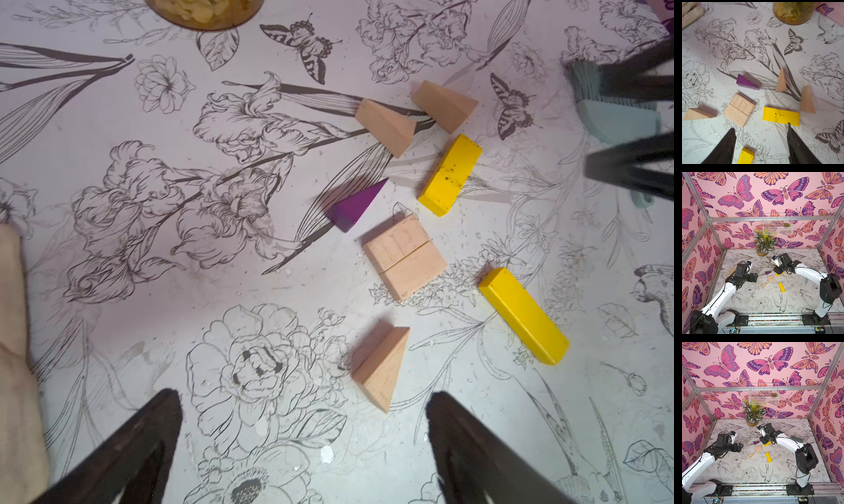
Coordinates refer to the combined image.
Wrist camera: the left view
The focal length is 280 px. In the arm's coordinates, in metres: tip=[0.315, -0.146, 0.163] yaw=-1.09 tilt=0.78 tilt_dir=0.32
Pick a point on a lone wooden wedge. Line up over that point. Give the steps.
Lone wooden wedge: at (381, 366)
Spot straight below the gripper: (276, 367)
Offset right in the picture ≈ 0.081 m
Offset up in the picture ≈ 0.002 m
Picture right, in the arm's axes = (cos(yaw), sin(yaw)) = (cos(-1.09), sin(-1.09)) = (0.462, -0.887)
Picture up, in the arm's axes = (-sin(yaw), cos(yaw)) = (0.887, 0.462)
Move = offset right * picture right + offset up * picture up = 0.081 * (0.462, -0.887) + 0.002 * (0.887, 0.462) = (0.039, -0.071) m
Goal = tip + move = (0.315, -0.146) + (0.039, -0.071) = (0.354, -0.217) m
Distance to move = sqrt(0.039^2 + (-0.071)^2) = 0.081 m
Lined up before the move (within 0.02 m)? 0.081 >= 0.02, so no
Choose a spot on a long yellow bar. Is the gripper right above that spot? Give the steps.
Long yellow bar: at (522, 314)
Spot straight below the gripper: (276, 367)
Offset right in the picture ≈ 0.233 m
Offset up in the picture ≈ 0.043 m
Picture right, in the arm's axes = (cos(yaw), sin(yaw)) = (cos(-1.09), sin(-1.09)) = (0.462, -0.887)
Picture up, in the arm's axes = (-sin(yaw), cos(yaw)) = (0.887, 0.462)
Move = offset right * picture right + offset up * picture up = 0.233 * (0.462, -0.887) + 0.043 * (0.887, 0.462) = (0.146, -0.187) m
Goal = tip + move = (0.315, -0.146) + (0.146, -0.187) = (0.461, -0.333) m
Distance to move = sqrt(0.146^2 + (-0.187)^2) = 0.237 m
Lined up (within 0.02 m)? 0.237 >= 0.02, so no
